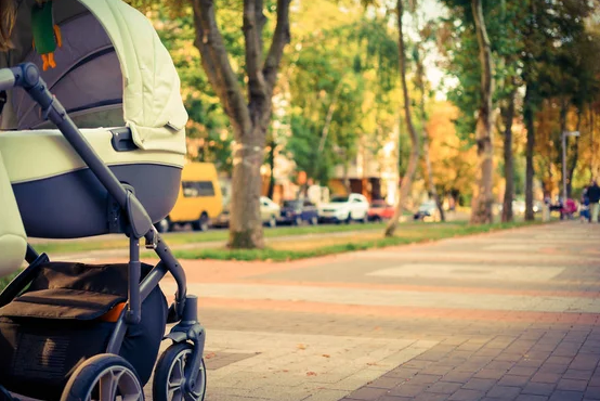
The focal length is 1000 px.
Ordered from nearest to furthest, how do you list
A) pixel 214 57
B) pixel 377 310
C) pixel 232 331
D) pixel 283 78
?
1. pixel 232 331
2. pixel 377 310
3. pixel 214 57
4. pixel 283 78

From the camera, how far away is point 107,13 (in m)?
4.78

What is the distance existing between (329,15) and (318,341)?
42034 mm

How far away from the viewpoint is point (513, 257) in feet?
67.4

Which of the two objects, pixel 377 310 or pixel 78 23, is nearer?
pixel 78 23

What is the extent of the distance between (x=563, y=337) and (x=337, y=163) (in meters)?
58.4

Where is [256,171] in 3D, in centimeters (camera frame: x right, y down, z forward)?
(-93, -61, 2112)

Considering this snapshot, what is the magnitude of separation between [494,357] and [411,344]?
2.99 feet

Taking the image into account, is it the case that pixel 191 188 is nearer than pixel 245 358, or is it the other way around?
pixel 245 358

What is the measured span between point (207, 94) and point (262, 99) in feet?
77.5

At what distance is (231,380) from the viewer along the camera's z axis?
6.86 m

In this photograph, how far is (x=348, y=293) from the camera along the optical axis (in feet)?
43.0

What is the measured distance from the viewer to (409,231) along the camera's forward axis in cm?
3497

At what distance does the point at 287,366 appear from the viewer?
7.46m

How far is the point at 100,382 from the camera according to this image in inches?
172

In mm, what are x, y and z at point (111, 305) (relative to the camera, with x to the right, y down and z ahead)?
(-858, 475, 4534)

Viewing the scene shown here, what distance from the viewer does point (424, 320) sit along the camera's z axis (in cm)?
1034

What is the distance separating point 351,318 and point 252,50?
11363 mm

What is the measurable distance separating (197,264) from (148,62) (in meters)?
13.6

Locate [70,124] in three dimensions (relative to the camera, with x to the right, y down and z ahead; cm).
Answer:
(-100, -33, 437)

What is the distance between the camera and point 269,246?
22.9 meters

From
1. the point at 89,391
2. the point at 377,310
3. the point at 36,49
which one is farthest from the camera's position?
the point at 377,310

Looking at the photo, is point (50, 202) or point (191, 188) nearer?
point (50, 202)
